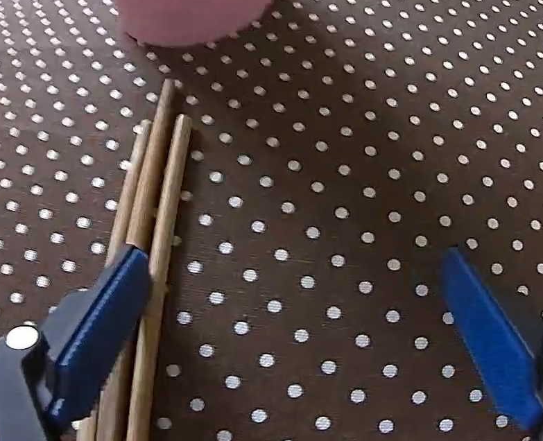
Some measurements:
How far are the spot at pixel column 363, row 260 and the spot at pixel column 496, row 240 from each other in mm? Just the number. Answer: 46
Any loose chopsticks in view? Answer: yes
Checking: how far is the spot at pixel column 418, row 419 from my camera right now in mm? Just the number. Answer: 107
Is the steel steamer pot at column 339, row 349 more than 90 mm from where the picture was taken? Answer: steel steamer pot not found
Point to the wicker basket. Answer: not visible
